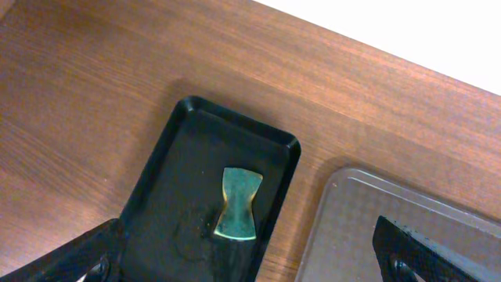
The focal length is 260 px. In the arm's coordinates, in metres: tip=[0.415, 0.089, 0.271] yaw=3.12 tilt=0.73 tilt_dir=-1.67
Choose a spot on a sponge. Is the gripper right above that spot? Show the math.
Sponge: pixel (239, 204)
Where the gripper would land: (236, 217)
Offset right in the picture ≈ 0.004 m
Offset up in the picture ≈ 0.017 m
Picture right, in the arm's axes = (cos(yaw), sin(yaw)) = (cos(3.12), sin(3.12)) = (-1.000, 0.022)
Picture up, in the arm's axes = (-sin(yaw), cos(yaw)) = (-0.022, -1.000)
Move = offset right × picture right + offset up × picture up = 0.004 × (-1.000, 0.022) + 0.017 × (-0.022, -1.000) = (-0.004, -0.017) m
New position = tip + move = (0.415, 0.089) + (-0.004, -0.017) = (0.411, 0.072) m
Distance to move = √((-0.004)² + (-0.017)²) = 0.017 m
Lined up (within 0.02 m)? 0.017 < 0.02, so yes
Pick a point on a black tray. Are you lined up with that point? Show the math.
Black tray: pixel (157, 180)
Where the gripper would land: (236, 217)
Offset right in the picture ≈ -0.116 m
Offset up in the picture ≈ 0.051 m
Picture right, in the arm's axes = (cos(yaw), sin(yaw)) = (cos(3.12), sin(3.12)) = (-1.000, 0.022)
Picture up, in the arm's axes = (-sin(yaw), cos(yaw)) = (-0.022, -1.000)
Move = offset right × picture right + offset up × picture up = -0.116 × (-1.000, 0.022) + 0.051 × (-0.022, -1.000) = (0.115, -0.054) m
New position = tip + move = (0.415, 0.089) + (0.115, -0.054) = (0.530, 0.035) m
Distance to move = √(0.115² + (-0.054)²) = 0.127 m
Lined up (within 0.02 m)? 0.127 ≥ 0.02, so no
